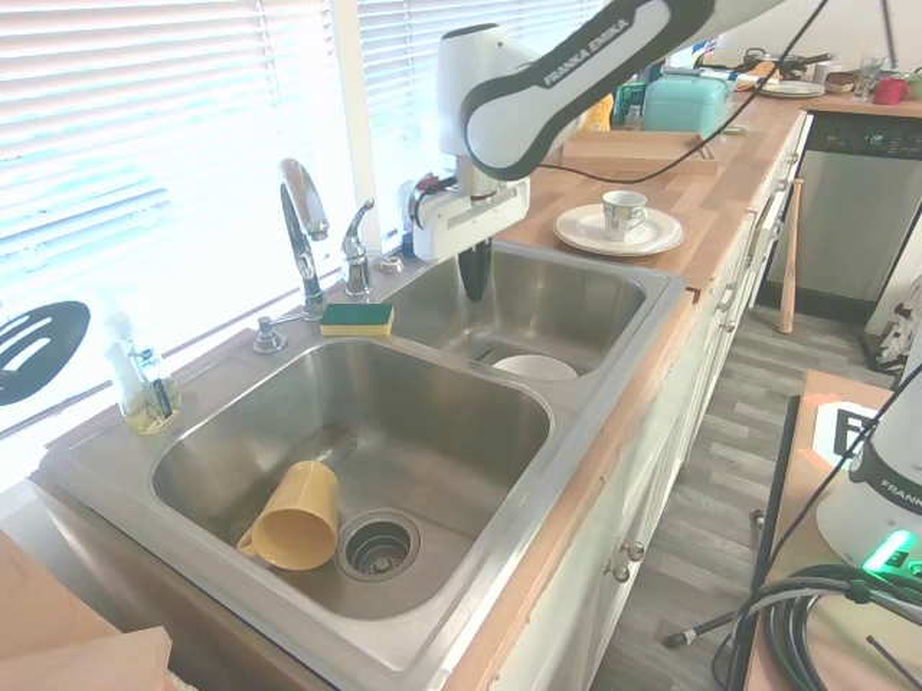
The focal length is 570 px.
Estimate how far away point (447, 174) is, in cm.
70.1
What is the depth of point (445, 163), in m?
0.694
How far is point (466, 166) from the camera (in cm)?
68.1
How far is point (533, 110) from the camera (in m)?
0.531
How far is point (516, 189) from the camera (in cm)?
78.2
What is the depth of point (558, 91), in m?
0.518
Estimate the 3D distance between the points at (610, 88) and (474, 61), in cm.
18.1
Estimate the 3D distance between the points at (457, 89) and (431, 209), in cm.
13.5
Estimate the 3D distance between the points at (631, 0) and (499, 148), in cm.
16.4
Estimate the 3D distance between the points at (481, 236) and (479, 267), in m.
0.049
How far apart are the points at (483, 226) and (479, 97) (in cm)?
22.2
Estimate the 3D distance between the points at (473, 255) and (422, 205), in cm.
12.3
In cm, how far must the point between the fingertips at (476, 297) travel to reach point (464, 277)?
4.1
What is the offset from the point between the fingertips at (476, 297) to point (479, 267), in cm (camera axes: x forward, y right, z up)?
-4.0, 0.3, 3.9
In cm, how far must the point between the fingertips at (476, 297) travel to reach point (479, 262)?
6.3
